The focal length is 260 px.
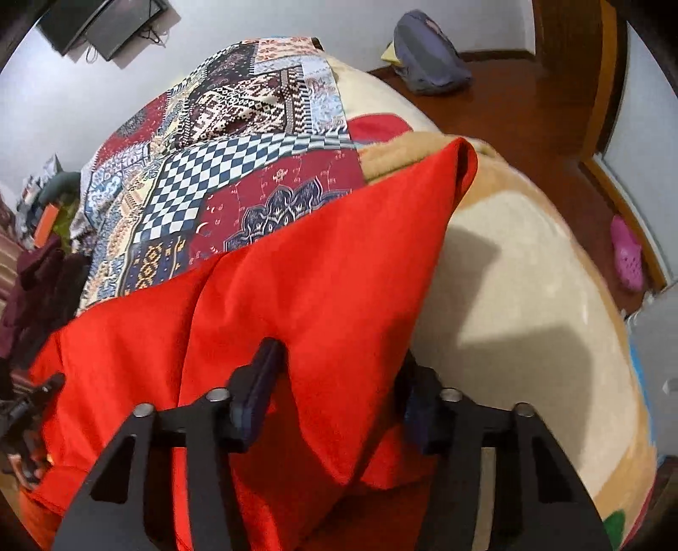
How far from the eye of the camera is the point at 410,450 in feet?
0.268

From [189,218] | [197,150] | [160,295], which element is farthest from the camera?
[197,150]

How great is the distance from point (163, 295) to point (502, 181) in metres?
0.239

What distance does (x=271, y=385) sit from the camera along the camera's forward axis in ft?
0.301

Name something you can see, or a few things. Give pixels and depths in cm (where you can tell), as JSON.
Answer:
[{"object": "patchwork bedspread", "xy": [236, 169], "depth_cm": 24.3}, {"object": "grey backpack", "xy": [428, 54]}, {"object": "red garment", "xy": [296, 276], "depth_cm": 11.8}, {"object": "cream blanket", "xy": [529, 276], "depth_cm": 10.9}, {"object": "pink shoe", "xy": [628, 254]}]

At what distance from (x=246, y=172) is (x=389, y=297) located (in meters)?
0.210

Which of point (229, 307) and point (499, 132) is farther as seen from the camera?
point (499, 132)

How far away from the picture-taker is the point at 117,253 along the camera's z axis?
227 millimetres

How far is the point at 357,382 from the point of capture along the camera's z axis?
0.287ft

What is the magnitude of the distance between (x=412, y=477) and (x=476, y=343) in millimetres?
66

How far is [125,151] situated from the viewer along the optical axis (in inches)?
17.69

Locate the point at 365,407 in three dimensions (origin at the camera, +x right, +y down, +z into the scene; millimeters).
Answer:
(13, 45, 85)

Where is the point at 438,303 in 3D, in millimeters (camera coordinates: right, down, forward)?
(53, 11, 119)

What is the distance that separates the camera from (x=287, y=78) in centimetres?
33.3

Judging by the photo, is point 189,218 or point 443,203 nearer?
point 443,203

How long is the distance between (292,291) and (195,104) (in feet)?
1.543

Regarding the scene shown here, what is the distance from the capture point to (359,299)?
0.307ft

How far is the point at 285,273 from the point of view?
0.394ft
